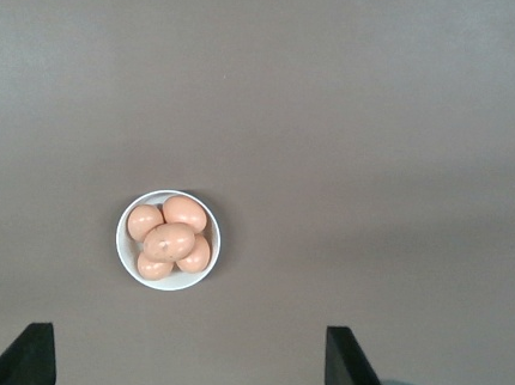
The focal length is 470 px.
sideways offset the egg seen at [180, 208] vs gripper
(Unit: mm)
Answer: Something like 35 mm left.
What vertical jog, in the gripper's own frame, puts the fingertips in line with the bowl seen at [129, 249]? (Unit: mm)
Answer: The gripper should go 77 mm down.
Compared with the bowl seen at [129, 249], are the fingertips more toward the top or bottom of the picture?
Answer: The fingertips are closer to the bottom edge than the bowl seen at [129, 249].
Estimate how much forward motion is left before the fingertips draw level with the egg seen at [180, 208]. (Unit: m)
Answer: Around 0.353 m to go.
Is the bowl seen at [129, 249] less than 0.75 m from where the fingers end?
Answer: yes
